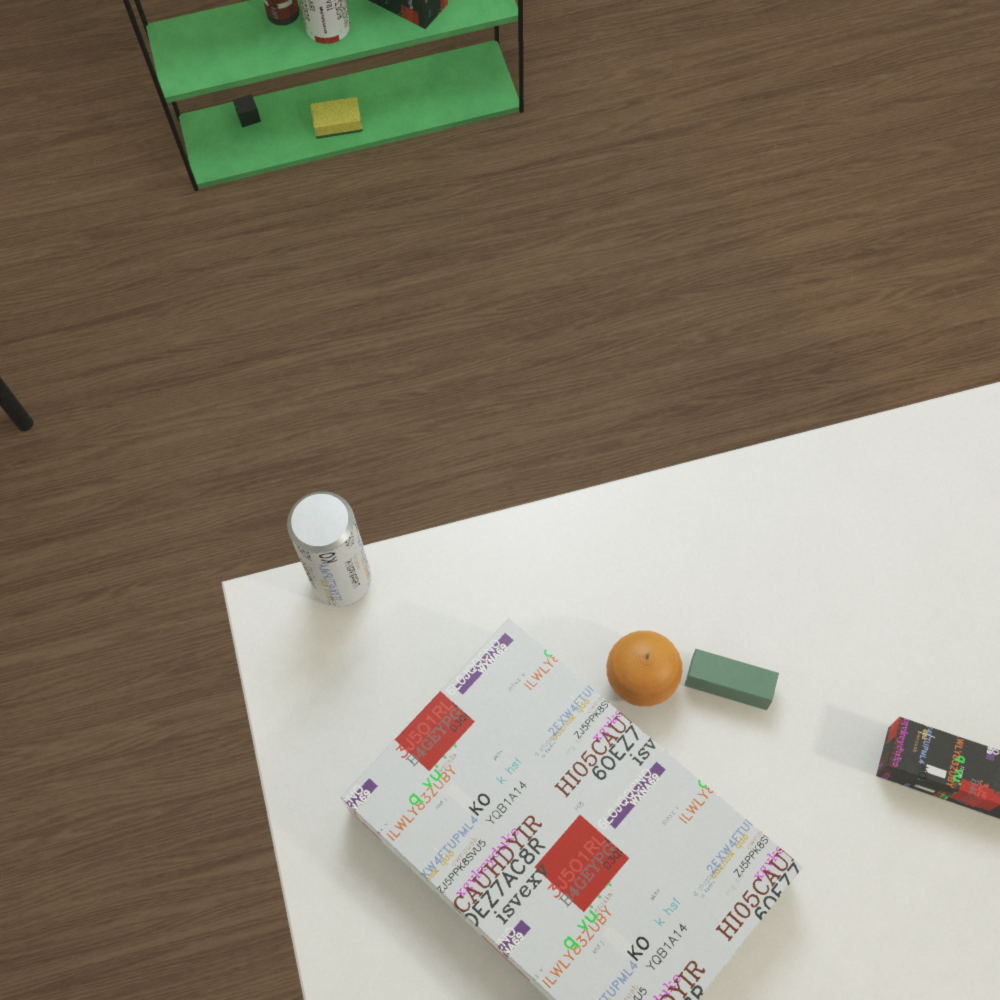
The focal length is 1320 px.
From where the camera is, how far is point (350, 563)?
1.08m

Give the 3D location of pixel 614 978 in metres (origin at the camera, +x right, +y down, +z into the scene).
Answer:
(0.084, 0.353, 0.977)

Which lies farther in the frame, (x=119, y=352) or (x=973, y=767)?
(x=119, y=352)

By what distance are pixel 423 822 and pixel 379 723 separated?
116 millimetres

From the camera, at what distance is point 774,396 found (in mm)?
2210

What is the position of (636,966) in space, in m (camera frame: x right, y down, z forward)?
(0.101, 0.345, 0.980)

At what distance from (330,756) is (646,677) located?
271mm

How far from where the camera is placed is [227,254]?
2350 millimetres

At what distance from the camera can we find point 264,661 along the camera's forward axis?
113.9cm

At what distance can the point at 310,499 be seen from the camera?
3.456 feet

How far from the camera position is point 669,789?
1033 mm

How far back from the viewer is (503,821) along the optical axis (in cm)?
102.6

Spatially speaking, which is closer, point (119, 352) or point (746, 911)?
point (746, 911)

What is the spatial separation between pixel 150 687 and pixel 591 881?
1.19m

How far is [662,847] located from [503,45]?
1.90m

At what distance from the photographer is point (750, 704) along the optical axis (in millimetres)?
1111

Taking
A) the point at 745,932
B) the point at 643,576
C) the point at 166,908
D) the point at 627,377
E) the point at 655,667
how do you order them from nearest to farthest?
the point at 745,932
the point at 655,667
the point at 643,576
the point at 166,908
the point at 627,377
